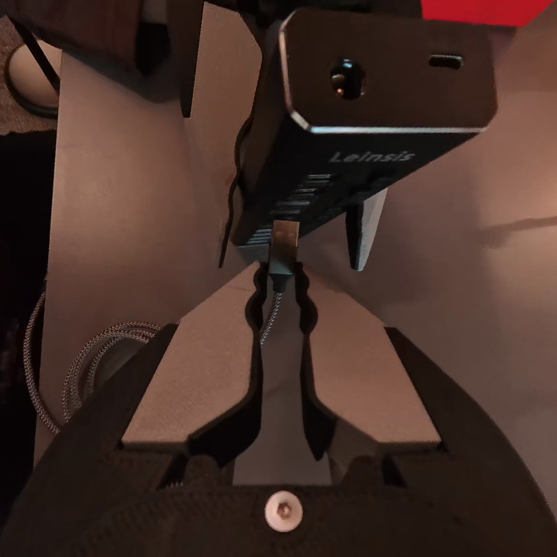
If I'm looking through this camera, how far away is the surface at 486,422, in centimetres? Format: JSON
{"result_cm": 6.6}
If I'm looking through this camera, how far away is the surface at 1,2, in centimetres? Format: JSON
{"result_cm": 21.2}
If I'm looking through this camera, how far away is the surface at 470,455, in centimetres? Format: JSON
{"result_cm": 5.9}
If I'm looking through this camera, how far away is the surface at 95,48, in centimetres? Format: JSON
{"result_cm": 21.7}
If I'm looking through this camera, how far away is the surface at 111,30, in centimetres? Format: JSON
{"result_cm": 21.0}
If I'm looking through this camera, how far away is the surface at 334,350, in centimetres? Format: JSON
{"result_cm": 8.5}
